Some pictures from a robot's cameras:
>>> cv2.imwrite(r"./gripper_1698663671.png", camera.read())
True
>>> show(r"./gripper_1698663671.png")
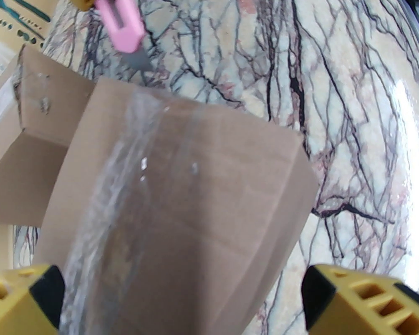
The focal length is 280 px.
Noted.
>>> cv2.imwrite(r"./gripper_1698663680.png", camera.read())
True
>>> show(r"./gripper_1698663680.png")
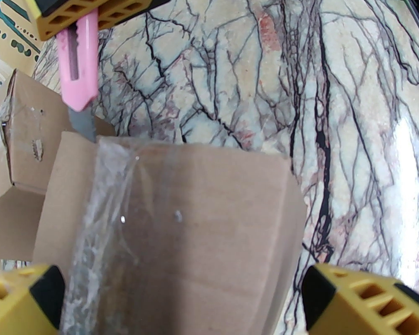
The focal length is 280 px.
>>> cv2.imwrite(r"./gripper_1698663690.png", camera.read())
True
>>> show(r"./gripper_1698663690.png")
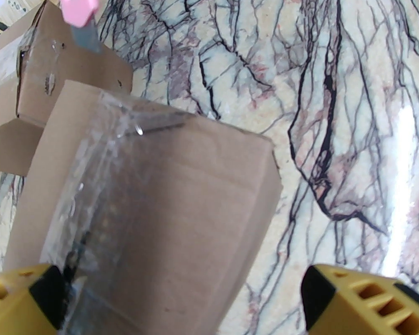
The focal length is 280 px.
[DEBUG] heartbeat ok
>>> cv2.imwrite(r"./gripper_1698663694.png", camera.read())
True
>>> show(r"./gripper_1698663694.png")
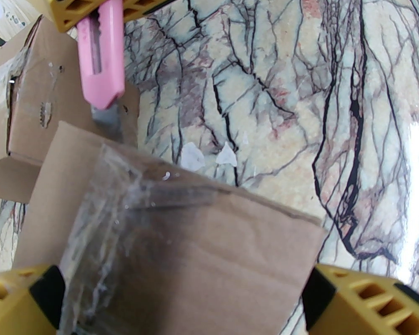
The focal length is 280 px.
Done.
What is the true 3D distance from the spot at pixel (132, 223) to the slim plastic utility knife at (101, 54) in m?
0.074 meters
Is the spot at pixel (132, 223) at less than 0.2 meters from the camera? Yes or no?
yes
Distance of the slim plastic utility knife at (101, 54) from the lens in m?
0.108 meters
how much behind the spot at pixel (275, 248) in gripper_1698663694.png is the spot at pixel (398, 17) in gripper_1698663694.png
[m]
0.149 meters
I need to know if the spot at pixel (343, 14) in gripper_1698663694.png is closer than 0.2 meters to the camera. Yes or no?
no
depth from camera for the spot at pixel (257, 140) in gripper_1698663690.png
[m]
0.107 meters
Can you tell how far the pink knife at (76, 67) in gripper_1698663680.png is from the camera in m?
0.125 meters
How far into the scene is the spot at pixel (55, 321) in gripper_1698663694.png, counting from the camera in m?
0.079 meters
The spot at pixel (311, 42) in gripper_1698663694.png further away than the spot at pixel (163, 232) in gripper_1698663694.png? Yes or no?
yes
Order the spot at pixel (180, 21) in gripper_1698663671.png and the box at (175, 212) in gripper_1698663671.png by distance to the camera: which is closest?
the box at (175, 212) in gripper_1698663671.png
